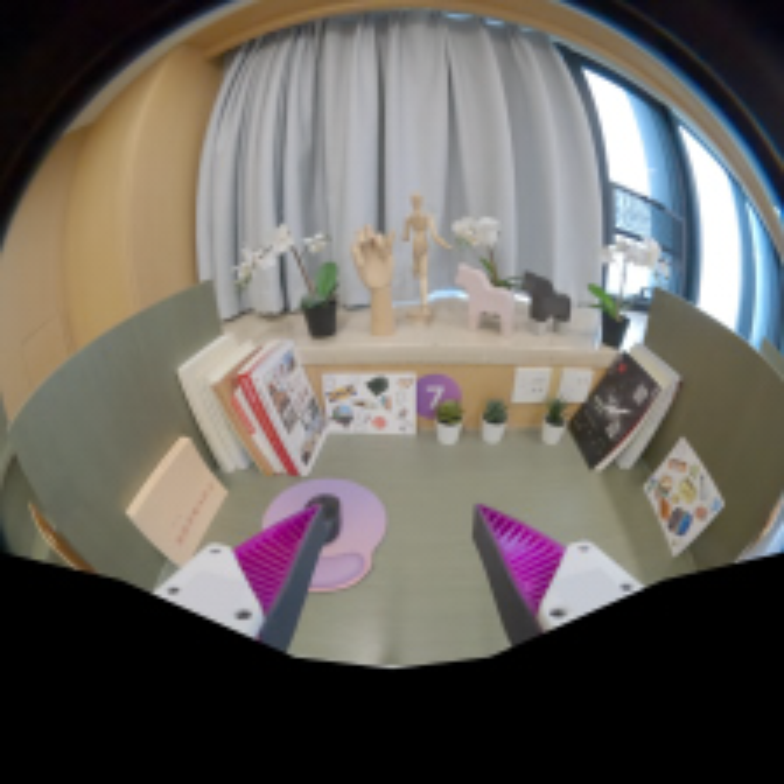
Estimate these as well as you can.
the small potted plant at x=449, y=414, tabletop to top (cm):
9
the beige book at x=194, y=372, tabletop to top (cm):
26
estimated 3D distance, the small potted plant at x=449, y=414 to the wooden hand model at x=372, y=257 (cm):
38
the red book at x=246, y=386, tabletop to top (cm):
24
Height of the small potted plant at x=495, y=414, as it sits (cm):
9
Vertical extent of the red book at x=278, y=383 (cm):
24
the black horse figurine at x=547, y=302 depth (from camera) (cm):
63
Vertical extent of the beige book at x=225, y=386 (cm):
23
